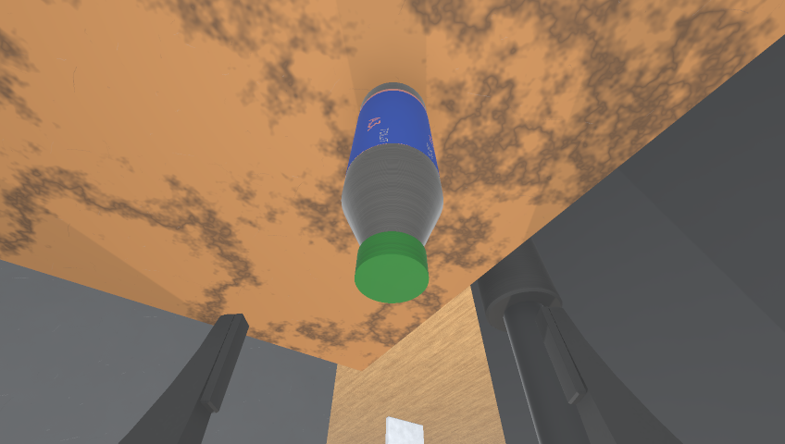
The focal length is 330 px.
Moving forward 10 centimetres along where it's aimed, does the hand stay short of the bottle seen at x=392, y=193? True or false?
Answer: False.
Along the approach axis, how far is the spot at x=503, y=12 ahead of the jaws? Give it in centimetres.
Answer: About 19.4 centimetres.
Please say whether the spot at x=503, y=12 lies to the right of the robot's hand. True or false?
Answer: True.
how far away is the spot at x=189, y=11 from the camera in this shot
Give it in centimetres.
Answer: About 21.7 centimetres.
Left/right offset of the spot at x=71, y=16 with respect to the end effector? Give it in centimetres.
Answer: Left by 21.0 centimetres.
